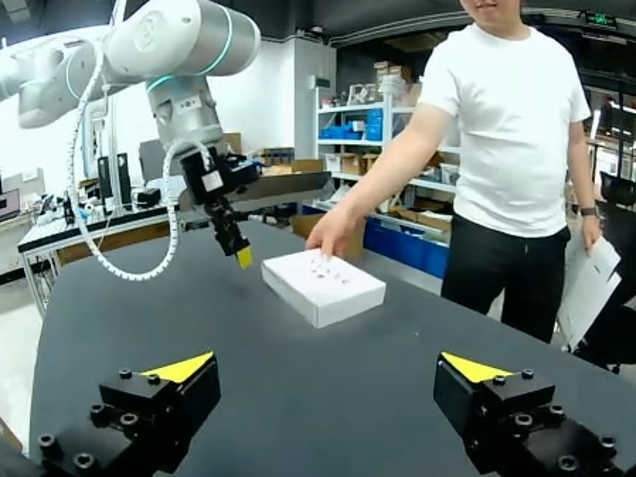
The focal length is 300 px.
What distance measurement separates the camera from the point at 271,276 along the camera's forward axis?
557 mm

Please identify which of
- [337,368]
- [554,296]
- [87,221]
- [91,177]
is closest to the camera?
[337,368]

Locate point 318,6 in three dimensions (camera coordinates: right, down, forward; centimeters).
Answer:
(-3.9, -308.7, 307.2)

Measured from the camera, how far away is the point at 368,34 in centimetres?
326.0

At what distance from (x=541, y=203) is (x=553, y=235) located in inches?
3.90

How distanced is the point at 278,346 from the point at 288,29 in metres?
4.22

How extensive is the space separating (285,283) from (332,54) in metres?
4.29

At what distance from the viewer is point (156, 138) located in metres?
2.88

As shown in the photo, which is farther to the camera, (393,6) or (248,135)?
(248,135)

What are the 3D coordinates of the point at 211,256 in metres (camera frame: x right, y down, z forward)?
(-0.267, 0.044, 0.716)

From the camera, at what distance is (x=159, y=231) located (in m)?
1.50

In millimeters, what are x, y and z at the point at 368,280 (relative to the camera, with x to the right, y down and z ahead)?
(89, 74, 515)

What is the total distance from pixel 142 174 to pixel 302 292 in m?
2.92

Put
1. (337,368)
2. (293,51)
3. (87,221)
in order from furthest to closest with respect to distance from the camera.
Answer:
(293,51), (87,221), (337,368)

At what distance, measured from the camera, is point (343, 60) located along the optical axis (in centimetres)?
388.7

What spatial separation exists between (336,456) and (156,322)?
0.36 metres

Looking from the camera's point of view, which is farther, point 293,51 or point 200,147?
point 293,51

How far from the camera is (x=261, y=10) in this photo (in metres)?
3.00

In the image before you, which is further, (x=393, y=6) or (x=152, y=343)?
(x=393, y=6)

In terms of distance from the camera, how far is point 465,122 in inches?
23.42

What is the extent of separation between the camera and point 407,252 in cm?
254.3

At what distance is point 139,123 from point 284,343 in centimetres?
335.2

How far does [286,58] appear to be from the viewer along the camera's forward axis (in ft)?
11.61
